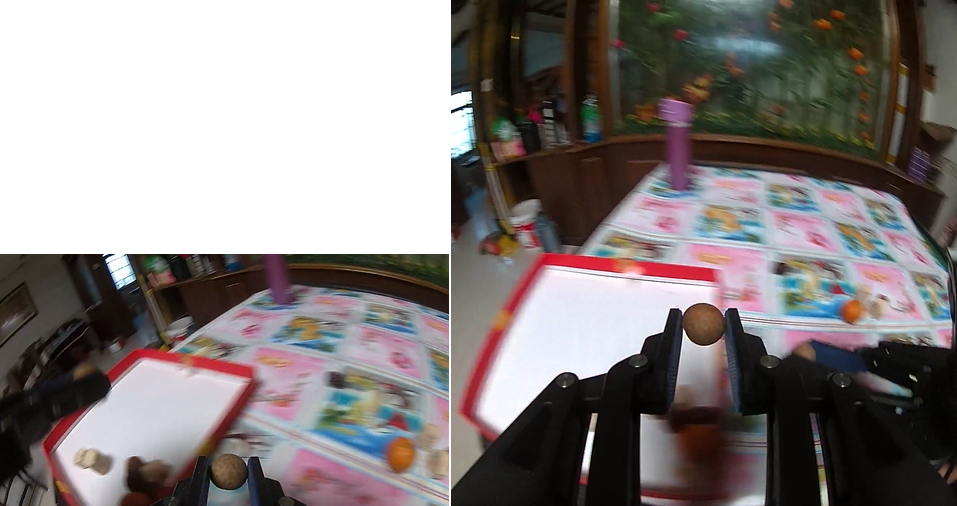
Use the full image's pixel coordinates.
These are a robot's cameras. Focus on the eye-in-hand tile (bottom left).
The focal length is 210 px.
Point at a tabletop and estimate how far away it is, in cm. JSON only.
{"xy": [350, 369], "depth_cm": 24.7}
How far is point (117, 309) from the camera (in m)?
2.955
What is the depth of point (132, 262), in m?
1.655
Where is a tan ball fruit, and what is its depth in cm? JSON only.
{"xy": [228, 472], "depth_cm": 11.0}
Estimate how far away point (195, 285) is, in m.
1.400
